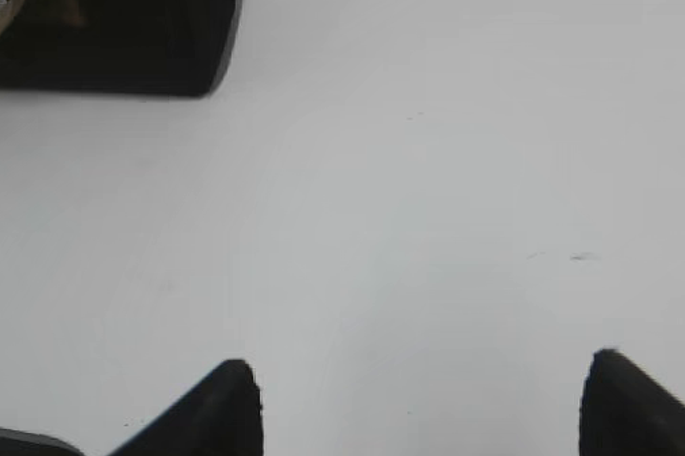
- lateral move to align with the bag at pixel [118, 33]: 0.174 meters left
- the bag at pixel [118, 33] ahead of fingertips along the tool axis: 0.322 meters
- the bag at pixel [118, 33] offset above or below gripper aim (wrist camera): 0.038 meters up
